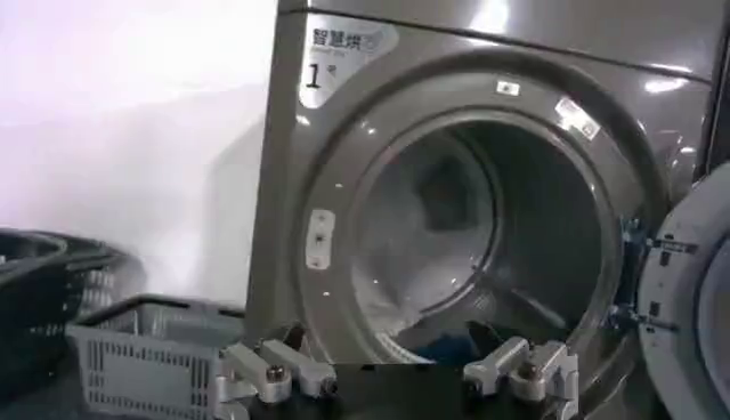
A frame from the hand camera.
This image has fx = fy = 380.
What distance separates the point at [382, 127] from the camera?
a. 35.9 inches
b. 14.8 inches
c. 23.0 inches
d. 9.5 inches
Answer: d
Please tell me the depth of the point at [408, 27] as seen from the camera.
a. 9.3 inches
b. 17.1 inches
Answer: a
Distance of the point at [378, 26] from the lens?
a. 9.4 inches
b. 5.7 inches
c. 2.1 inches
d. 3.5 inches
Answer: a
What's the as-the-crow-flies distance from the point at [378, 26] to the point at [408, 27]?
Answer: 0.8 inches
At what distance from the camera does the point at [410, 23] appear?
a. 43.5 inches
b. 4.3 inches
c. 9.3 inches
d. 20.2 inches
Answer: c
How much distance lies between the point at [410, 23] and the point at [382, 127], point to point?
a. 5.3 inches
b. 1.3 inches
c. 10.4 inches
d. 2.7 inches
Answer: d
